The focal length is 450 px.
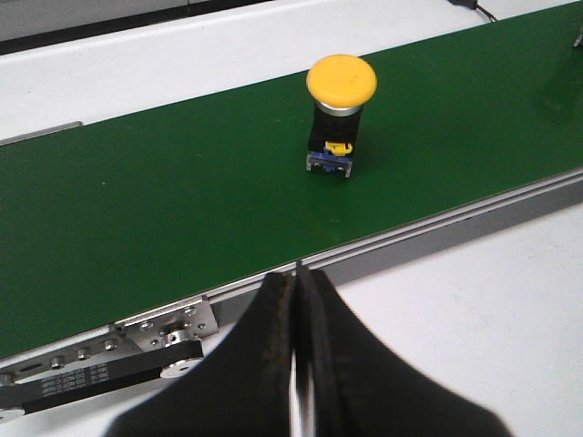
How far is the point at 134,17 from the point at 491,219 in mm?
413

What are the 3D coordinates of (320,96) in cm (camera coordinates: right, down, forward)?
(1.5, -5.4, 23.4)

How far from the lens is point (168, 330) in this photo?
0.899 feet

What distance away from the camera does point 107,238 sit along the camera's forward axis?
0.278 meters

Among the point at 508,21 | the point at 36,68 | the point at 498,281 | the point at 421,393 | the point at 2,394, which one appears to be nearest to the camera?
the point at 421,393

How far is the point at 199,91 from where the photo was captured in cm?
43.8

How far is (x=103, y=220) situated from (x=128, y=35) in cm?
27.4

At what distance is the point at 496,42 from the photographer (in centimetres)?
37.0

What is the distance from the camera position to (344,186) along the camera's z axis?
0.978 ft

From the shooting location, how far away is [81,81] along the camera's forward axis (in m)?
0.442

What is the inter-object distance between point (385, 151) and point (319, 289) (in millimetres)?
222

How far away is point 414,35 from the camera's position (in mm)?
483

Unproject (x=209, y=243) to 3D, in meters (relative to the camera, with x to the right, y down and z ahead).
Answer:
(-0.051, 0.028, 0.276)

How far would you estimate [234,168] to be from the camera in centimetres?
30.6

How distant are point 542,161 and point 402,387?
0.289 metres

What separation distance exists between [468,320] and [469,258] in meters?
0.049

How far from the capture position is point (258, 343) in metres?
0.081

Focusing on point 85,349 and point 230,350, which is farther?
point 85,349

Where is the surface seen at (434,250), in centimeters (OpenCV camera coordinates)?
(11.0, 4.1, 34.7)

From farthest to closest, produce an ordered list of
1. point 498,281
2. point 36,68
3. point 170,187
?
1. point 36,68
2. point 498,281
3. point 170,187

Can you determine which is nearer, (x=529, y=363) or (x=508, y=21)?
(x=529, y=363)

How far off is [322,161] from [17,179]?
203 mm

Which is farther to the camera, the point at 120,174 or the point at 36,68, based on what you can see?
the point at 36,68
